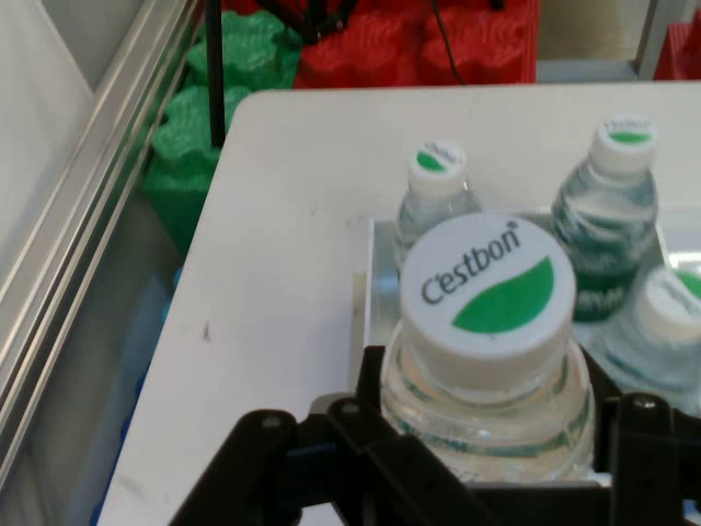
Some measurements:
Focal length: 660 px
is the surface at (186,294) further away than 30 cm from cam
Yes
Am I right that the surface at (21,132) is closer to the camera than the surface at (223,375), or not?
No
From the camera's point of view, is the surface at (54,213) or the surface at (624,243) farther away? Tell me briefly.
The surface at (54,213), by depth.
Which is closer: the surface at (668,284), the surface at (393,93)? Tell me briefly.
Going with the surface at (668,284).
